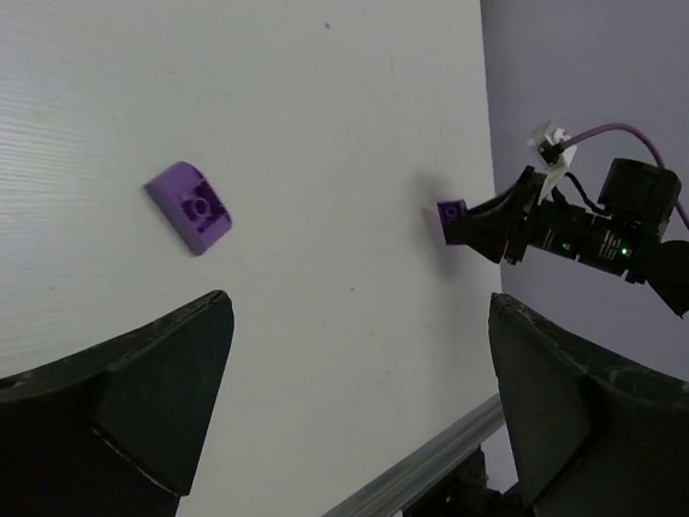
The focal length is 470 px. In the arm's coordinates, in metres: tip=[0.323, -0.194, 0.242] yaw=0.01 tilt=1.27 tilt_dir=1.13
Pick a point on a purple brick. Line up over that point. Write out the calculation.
Purple brick: at (183, 194)
Going straight down, the gripper lands at: (63, 311)
Error right in the image: about 0.058 m
Error up in the image: about 0.081 m
Image right, in the arm's axes = (cos(yaw), sin(yaw)) = (cos(0.01), sin(0.01)) = (1.000, 0.010)
Image up, in the arm's axes = (-sin(yaw), cos(yaw)) = (-0.010, 1.000)
Move = error right * image right + error up * image up = 0.058 * (1.000, 0.010) + 0.081 * (-0.010, 1.000) = (0.057, 0.082) m
New position = tip + move = (0.323, -0.194) + (0.057, 0.082) = (0.380, -0.112) m
Length of the move = sqrt(0.057^2 + 0.082^2) = 0.100 m
Already lined up (within 0.02 m)? 0.100 >= 0.02, so no
